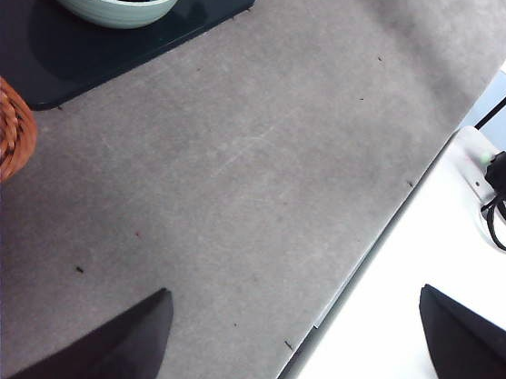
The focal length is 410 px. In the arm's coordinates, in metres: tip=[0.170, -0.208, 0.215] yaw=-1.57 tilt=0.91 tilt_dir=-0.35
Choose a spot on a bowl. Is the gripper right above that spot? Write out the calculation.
Bowl: at (102, 11)
Where the gripper would land: (187, 363)
Offset right in the picture ≈ -0.098 m
Offset up in the picture ≈ 0.229 m
Picture right, in the arm's axes = (cos(yaw), sin(yaw)) = (cos(-1.57), sin(-1.57)) = (0.001, -1.000)
Picture up, in the arm's axes = (-sin(yaw), cos(yaw)) = (1.000, 0.001)
Move = offset right × picture right + offset up × picture up = -0.098 × (0.001, -1.000) + 0.229 × (1.000, 0.001) = (0.229, 0.098) m
Goal = tip + move = (0.170, -0.208) + (0.229, 0.098) = (0.399, -0.110) m
Length of the move = √(0.229² + 0.098²) = 0.249 m
Lined up (within 0.02 m)? 0.249 ≥ 0.02, so no
